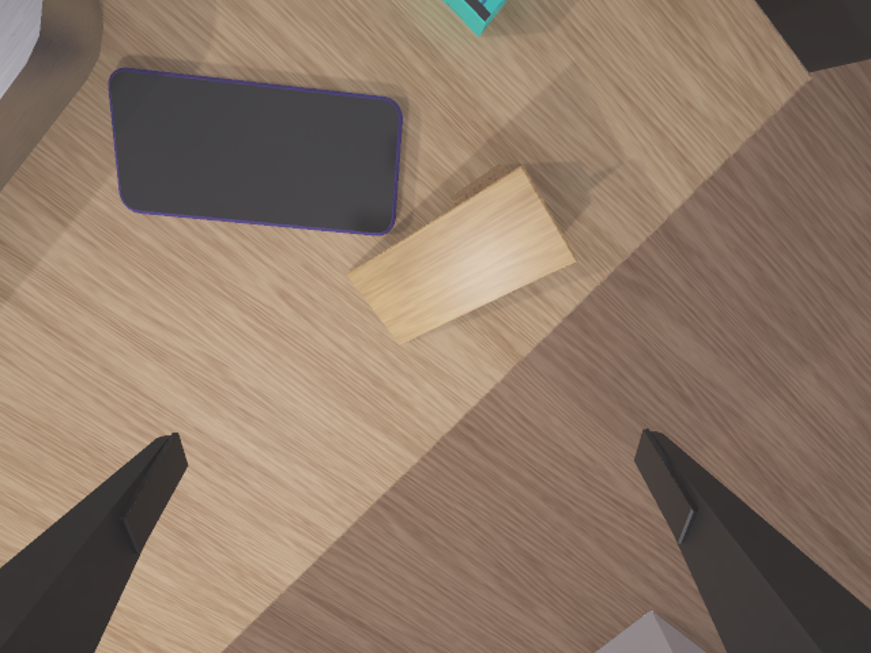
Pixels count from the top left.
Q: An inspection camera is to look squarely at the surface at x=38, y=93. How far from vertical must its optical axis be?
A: 90 deg.
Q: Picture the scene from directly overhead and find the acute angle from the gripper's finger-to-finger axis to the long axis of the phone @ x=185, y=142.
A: 5 deg.
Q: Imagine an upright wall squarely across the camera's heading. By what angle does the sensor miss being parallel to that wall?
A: 71 deg.
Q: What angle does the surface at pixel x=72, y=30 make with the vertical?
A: 0 deg.
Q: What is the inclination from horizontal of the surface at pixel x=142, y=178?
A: 0 deg.
